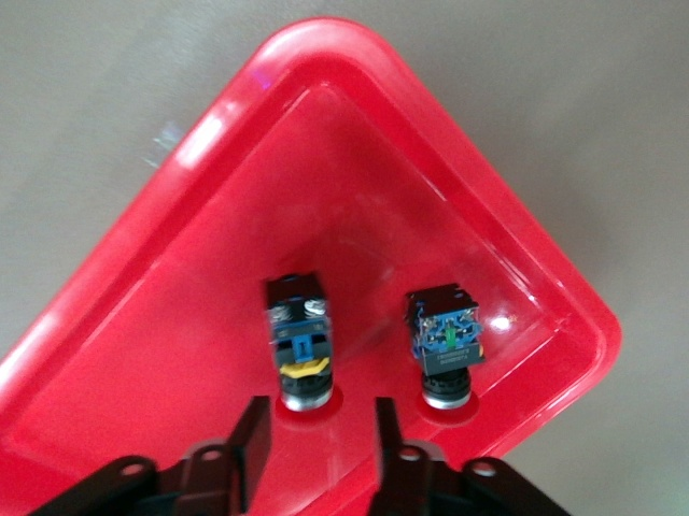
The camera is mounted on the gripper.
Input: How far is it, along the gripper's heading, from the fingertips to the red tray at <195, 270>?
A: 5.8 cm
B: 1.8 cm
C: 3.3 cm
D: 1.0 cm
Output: A
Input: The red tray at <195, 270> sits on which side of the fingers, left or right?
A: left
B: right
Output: A
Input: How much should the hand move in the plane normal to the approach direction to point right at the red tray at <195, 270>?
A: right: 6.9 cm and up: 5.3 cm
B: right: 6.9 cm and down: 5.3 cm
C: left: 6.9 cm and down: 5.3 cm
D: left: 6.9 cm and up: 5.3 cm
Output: D
